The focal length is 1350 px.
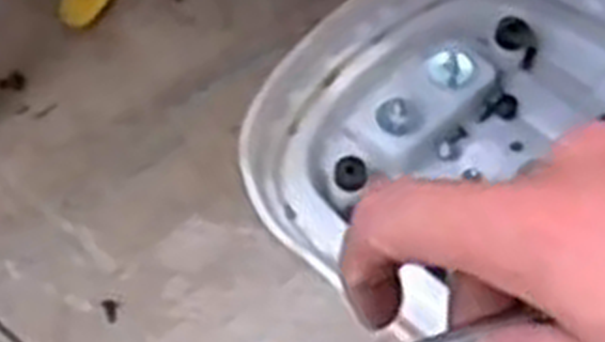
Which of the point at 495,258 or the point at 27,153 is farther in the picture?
the point at 27,153

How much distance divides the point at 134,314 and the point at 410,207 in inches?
18.95

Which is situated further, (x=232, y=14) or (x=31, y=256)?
(x=232, y=14)

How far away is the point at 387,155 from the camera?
2.621ft

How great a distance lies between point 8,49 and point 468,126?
0.297 m

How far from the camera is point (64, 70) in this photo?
0.866m

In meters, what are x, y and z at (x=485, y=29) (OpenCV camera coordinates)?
(0.113, -0.087, 0.844)

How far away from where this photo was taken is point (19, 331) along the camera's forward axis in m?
0.767

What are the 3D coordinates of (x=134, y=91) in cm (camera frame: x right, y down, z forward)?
(-10.7, -5.1, 85.9)

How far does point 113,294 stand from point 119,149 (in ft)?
0.335

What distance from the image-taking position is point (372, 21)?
2.802 feet

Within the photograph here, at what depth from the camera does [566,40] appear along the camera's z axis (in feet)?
2.765

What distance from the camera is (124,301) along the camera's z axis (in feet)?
2.552

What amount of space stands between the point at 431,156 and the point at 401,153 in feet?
0.062

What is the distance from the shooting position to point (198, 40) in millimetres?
879

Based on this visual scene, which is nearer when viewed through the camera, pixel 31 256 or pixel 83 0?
pixel 31 256

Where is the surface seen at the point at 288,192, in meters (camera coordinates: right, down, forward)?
(-0.008, 0.013, 0.784)

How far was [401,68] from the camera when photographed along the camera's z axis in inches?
33.09

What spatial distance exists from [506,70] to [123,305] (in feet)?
0.910

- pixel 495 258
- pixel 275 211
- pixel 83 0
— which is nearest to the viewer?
pixel 495 258

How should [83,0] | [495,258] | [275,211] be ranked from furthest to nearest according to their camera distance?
1. [83,0]
2. [275,211]
3. [495,258]

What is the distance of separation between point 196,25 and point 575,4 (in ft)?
0.789

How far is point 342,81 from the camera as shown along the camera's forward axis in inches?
33.05
